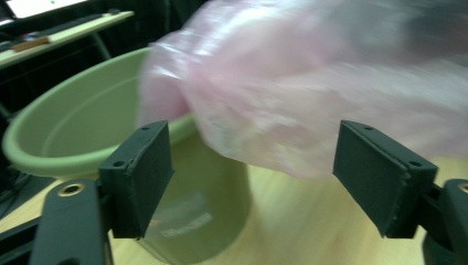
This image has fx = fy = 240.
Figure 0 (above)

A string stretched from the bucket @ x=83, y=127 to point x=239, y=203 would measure 20.5 centimeters.
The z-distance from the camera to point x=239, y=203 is 27.7 centimeters.
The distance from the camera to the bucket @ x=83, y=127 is 28.1 centimeters.
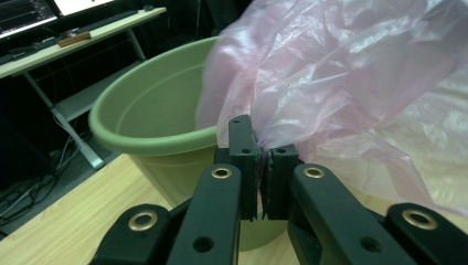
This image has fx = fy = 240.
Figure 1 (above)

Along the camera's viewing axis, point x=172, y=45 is 201.8 centimeters out.
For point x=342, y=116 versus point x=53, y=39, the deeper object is point x=53, y=39.
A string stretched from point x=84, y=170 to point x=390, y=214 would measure 188.2 centimeters.
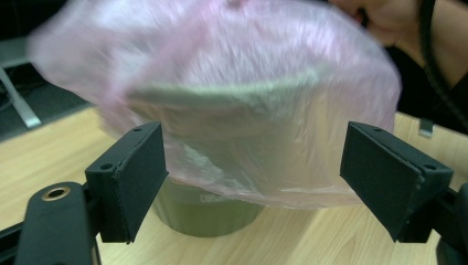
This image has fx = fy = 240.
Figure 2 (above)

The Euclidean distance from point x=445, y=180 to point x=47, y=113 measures 190.6 centimeters.
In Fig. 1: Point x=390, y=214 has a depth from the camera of 5.8 centimeters.
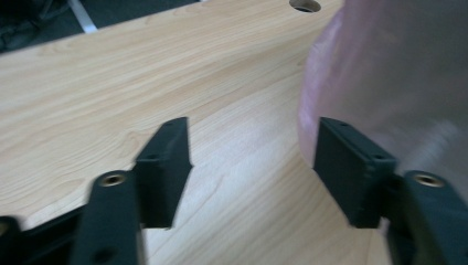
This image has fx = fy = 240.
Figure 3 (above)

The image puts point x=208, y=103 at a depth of 22.9 centimeters.
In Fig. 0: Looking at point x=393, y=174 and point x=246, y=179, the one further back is point x=246, y=179.
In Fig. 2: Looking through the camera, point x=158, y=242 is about 26.0 centimeters away.
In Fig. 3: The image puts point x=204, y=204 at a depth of 16.8 centimeters.
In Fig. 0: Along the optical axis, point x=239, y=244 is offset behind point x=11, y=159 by 12.3 centimeters.
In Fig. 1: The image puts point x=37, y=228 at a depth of 39.6 centimeters.
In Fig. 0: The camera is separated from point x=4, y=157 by 162.7 centimeters.
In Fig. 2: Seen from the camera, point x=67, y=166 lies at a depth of 34.0 centimeters.
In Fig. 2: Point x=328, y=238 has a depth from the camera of 27.5 centimeters.
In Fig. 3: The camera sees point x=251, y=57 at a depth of 27.8 centimeters.
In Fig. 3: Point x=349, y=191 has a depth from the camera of 8.3 centimeters.
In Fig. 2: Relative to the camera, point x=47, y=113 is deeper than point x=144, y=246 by 124.7 centimeters.
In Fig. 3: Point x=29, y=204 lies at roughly 16.1 centimeters from the camera.
